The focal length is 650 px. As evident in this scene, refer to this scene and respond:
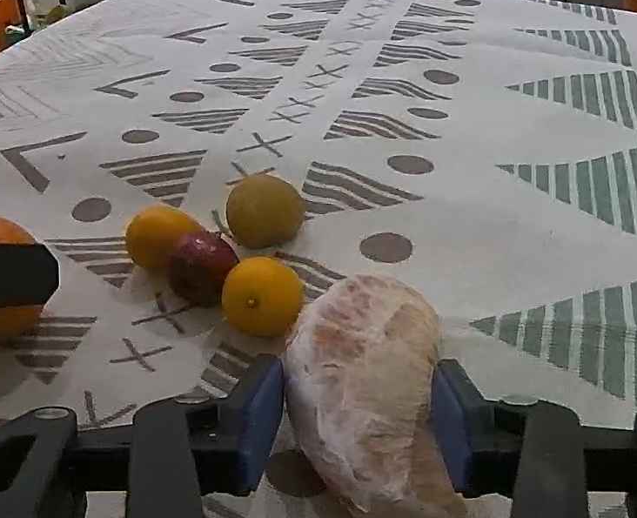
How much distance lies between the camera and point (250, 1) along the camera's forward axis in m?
0.469

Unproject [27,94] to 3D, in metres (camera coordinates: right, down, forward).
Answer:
(-0.181, -0.098, 0.363)

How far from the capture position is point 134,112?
321 millimetres

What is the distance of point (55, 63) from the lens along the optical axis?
0.406 meters

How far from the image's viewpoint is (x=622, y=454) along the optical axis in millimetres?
83

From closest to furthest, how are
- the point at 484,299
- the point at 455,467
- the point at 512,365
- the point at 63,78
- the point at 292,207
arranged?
the point at 455,467
the point at 512,365
the point at 484,299
the point at 292,207
the point at 63,78

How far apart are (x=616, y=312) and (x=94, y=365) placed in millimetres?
168

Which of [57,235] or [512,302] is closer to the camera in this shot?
[512,302]

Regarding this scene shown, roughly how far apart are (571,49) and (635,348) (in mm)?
236

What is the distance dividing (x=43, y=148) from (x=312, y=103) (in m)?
0.136

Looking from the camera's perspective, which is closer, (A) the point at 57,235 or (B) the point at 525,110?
(A) the point at 57,235

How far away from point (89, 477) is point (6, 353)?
135 mm

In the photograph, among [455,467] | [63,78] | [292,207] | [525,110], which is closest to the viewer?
[455,467]

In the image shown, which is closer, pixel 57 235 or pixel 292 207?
pixel 292 207

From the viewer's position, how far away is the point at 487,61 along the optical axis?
1.130 feet

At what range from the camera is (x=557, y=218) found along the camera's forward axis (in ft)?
0.760

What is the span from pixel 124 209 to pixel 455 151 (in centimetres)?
14.1

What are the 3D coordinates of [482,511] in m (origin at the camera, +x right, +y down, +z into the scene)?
(0.035, 0.056, 0.133)

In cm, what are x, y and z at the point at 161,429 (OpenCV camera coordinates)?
(-2.2, 2.4, 8.7)

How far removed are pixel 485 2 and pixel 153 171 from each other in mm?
292

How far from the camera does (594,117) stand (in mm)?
289

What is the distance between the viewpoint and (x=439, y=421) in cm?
11.5

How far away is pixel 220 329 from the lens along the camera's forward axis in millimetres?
206
